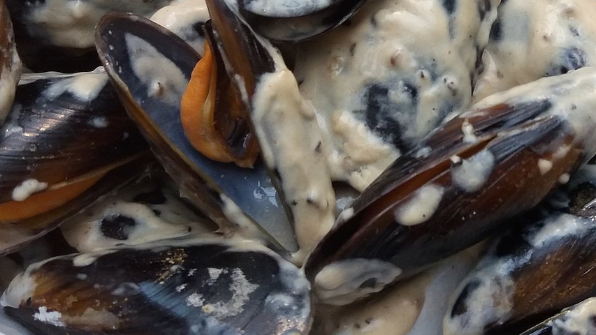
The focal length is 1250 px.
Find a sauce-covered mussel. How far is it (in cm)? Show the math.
Position in the image: (172, 310)
Edges: (3, 301), (311, 320)
Size in pixels = sqrt((311 - 3)^2 + (320 - 301)^2) = 309 px
Physical size: about 5.7 cm
Depth = focal length * physical size / size in pixels = 1250 * 5.7 / 309 = 23.1 cm
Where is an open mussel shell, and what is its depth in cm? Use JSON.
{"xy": [465, 181], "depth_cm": 22.9}
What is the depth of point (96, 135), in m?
0.238
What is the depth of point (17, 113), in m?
0.238
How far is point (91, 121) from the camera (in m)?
0.239
